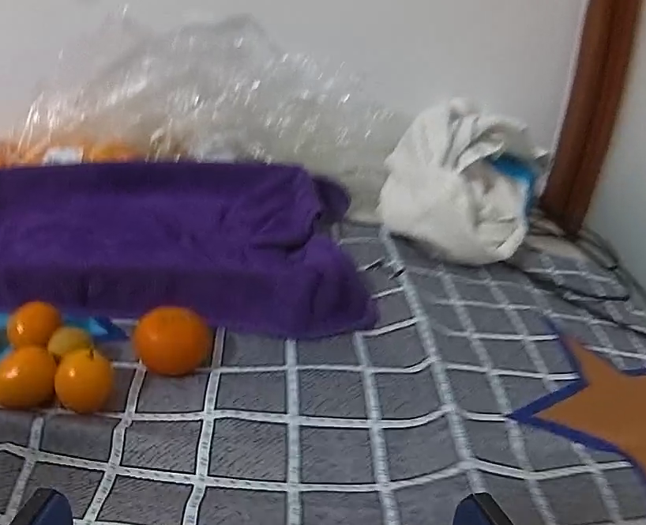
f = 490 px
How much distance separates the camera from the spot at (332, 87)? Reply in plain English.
I'd say 54 cm.
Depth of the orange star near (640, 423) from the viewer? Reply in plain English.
Estimated at 26 cm.
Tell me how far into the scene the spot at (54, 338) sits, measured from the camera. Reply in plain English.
About 24 cm.
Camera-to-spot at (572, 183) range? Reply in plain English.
Depth: 63 cm.
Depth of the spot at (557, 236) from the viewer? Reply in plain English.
Looks like 53 cm.
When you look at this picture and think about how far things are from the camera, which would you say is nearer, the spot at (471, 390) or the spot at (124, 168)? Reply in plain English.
That's the spot at (471, 390).
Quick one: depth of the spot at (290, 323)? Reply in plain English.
I'd estimate 29 cm.
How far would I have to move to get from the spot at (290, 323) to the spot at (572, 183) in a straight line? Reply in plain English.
About 53 cm, straight-line.
